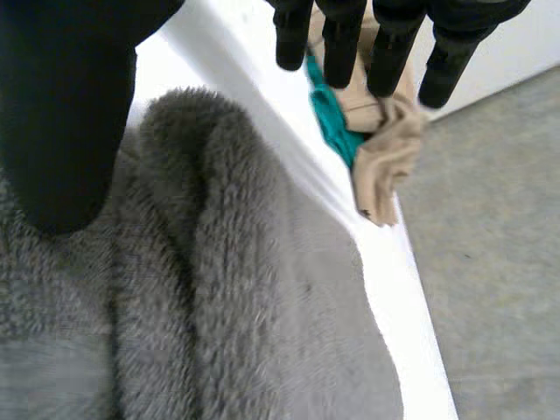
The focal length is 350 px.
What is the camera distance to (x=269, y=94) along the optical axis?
36.5cm

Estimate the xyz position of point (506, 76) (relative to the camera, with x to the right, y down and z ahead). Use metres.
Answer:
(0.506, -0.289, 0.754)

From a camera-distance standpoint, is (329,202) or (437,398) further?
(437,398)

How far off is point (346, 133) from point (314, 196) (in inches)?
6.23

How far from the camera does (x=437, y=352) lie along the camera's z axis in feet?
2.031

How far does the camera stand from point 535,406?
52.4 centimetres

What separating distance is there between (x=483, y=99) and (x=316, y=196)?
0.668m

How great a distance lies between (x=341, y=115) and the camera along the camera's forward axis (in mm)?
474

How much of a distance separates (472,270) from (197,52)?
0.634 metres

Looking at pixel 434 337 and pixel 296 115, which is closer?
pixel 296 115

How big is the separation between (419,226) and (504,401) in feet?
1.142

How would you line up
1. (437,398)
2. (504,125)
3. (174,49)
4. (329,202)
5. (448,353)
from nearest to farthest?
(174,49), (329,202), (437,398), (448,353), (504,125)

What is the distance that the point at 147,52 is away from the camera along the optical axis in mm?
224

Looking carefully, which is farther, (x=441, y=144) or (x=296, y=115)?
(x=441, y=144)

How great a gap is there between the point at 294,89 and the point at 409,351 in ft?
1.224

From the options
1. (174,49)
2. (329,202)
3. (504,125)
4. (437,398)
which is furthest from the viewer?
(504,125)

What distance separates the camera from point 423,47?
28.88 inches

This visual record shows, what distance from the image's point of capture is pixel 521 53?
28.17 inches

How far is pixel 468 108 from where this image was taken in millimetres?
824

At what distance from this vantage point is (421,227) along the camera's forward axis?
75.9 centimetres

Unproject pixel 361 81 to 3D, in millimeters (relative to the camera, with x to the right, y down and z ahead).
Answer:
(118, -175, 480)

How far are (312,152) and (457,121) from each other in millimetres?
589

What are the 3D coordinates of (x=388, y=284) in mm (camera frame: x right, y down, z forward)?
(156, 109, 483)
